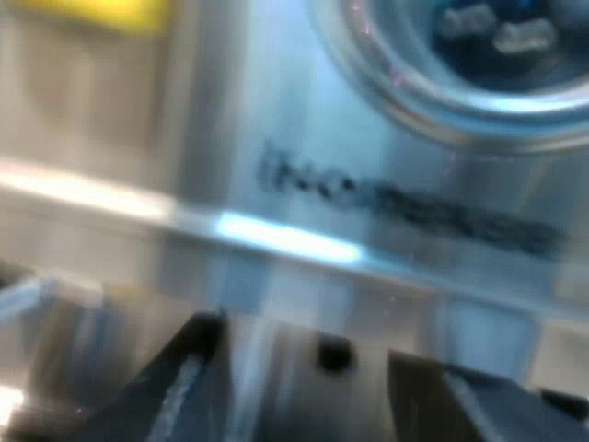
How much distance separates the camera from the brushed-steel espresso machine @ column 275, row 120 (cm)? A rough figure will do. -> 8 cm
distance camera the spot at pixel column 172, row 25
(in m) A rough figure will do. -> 0.07 m
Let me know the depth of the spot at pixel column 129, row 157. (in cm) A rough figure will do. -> 8 cm
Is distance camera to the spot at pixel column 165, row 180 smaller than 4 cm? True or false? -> False
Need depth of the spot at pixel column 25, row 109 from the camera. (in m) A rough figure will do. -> 0.08 m
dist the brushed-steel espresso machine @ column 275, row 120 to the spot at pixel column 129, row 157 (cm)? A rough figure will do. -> 2 cm
